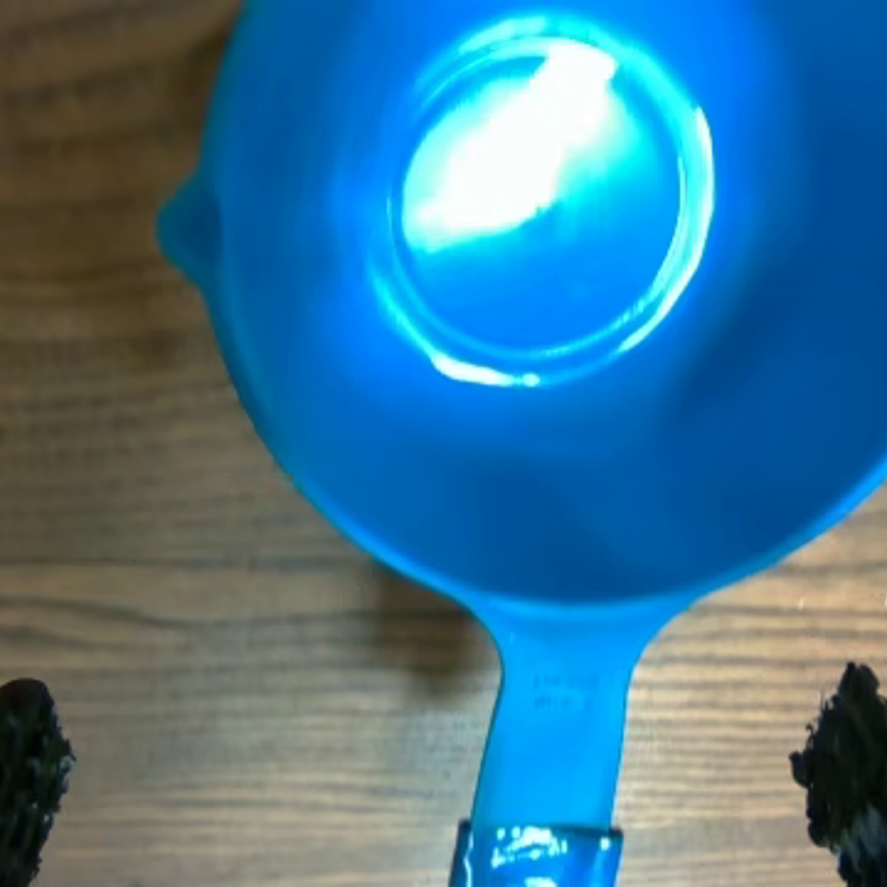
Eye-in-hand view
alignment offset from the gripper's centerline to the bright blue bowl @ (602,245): right by 1 inch, then up by 2 inches
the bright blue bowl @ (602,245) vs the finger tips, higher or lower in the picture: higher
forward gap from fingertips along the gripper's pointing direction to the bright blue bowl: 2 inches
